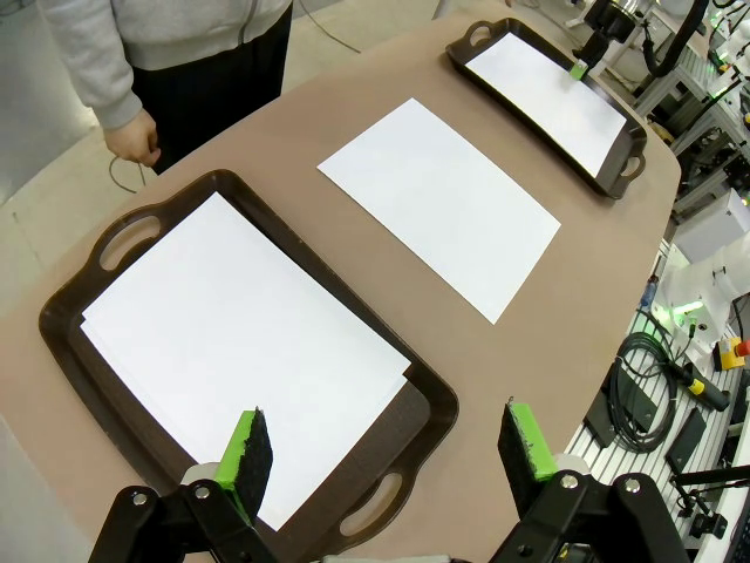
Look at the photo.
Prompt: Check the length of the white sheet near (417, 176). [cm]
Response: I'd guess 29.6cm.

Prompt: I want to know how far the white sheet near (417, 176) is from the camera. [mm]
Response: The white sheet near (417, 176) sits about 553mm away.

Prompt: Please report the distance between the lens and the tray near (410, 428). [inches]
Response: It's 16.9in away.

